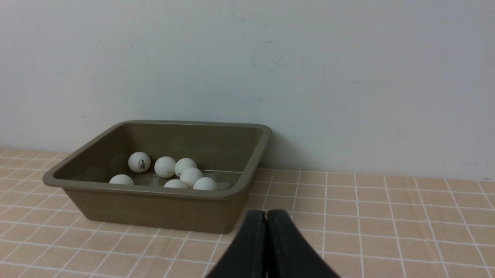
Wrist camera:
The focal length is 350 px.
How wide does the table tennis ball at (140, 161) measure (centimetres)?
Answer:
Approx. 3.9 cm.
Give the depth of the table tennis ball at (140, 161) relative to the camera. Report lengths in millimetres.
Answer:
Approx. 651 mm.
